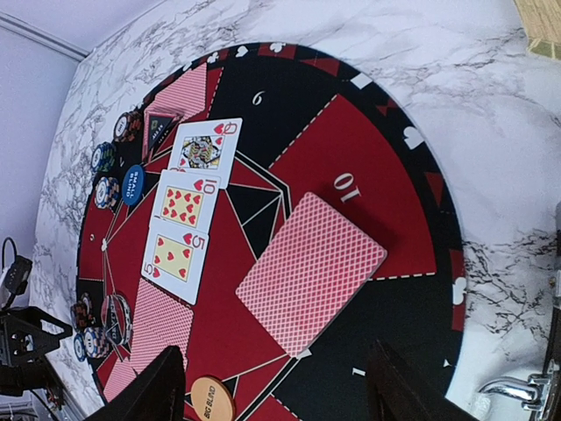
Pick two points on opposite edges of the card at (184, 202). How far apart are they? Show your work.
True size ≈ 4.9 cm
Edges: (179, 225), (192, 174)
Size in pixels = √((192 − 179)² + (225 − 174)²) = 53 px
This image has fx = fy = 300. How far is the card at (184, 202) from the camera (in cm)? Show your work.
Distance from the camera = focal length × true size ÷ size in pixels = 300 × 4.9 ÷ 53 = 27.7 cm
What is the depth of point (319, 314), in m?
0.172
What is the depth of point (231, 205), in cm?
24.1
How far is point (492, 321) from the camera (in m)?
0.131
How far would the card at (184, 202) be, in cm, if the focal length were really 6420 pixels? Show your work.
Distance from the camera = focal length × true size ÷ size in pixels = 6420 × 4.9 ÷ 53 = 593.5 cm
